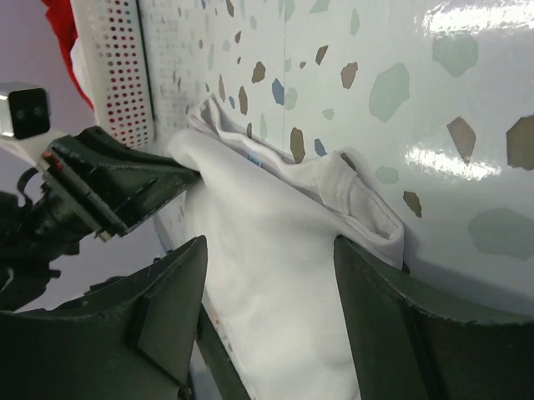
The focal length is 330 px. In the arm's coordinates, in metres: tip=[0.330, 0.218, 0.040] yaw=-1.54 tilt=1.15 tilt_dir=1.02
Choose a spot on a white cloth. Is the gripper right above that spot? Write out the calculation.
White cloth: at (271, 216)
Spot straight below the gripper: (313, 234)
Error right in the picture ≈ -0.027 m
Error up in the picture ≈ 0.002 m
Picture right, in the arm's axes = (cos(yaw), sin(yaw)) = (cos(-1.54), sin(-1.54)) = (0.031, -1.000)
Picture up, in the arm's axes = (-sin(yaw), cos(yaw)) = (1.000, 0.031)
Move = error right × picture right + error up × picture up = -0.027 × (0.031, -1.000) + 0.002 × (1.000, 0.031) = (0.001, 0.027) m
Goal = tip + move = (0.330, 0.218) + (0.001, 0.027) = (0.331, 0.245) m
Length of the move = √(0.001² + 0.027²) = 0.027 m
Lined up (within 0.02 m)? 0.027 ≥ 0.02, so no
